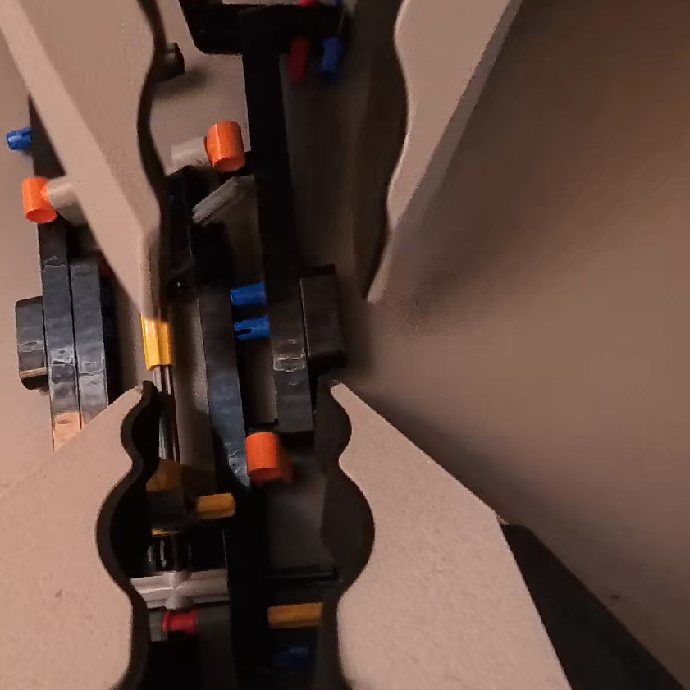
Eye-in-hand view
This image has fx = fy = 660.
Compute the norm of the vector from the black lego assembly at (245,354) to the spot at (546,285). Answer in mm. -> 69
Compute the norm of the vector from the spot at (20,679) to the spot at (429,93). Answer in mm. -> 100
Compute the norm of the vector from the spot at (673,443) to the spot at (229,148). Answer in mm. -> 114
Compute the norm of the vector from the spot at (230,4) to the spot at (618,669). Answer in mm. -> 163
Check if the black lego assembly at (245,354) is closer to camera than the spot at (618,669). -> Nope
